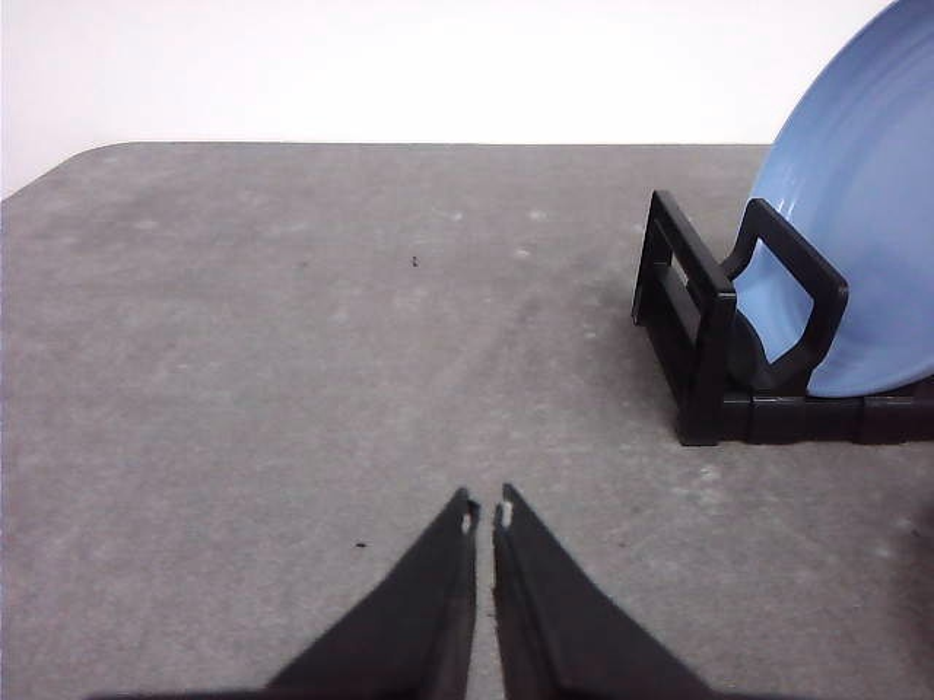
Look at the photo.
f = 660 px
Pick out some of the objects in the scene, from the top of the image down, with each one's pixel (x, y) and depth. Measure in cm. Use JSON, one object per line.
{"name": "blue plate", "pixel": [851, 168], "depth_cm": 35.5}
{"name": "black dish rack", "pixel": [723, 385], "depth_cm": 29.2}

